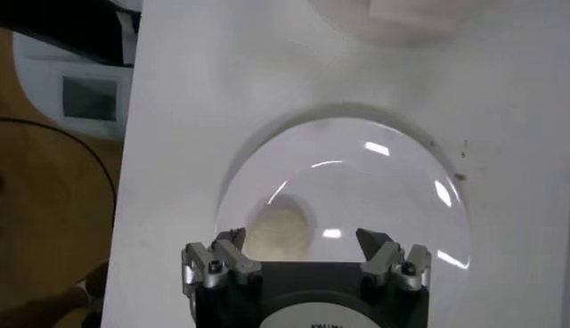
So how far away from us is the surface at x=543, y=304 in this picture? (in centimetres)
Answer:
I'd estimate 37.8 centimetres.
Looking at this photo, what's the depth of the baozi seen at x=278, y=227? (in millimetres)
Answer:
It's 341 millimetres away.
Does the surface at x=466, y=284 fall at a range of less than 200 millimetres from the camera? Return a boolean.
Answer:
False
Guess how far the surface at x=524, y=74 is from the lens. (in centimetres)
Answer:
38.8 centimetres, roughly.
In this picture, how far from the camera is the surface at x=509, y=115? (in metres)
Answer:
Estimated at 0.386 metres.
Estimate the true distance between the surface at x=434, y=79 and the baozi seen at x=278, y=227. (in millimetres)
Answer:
About 279 millimetres.
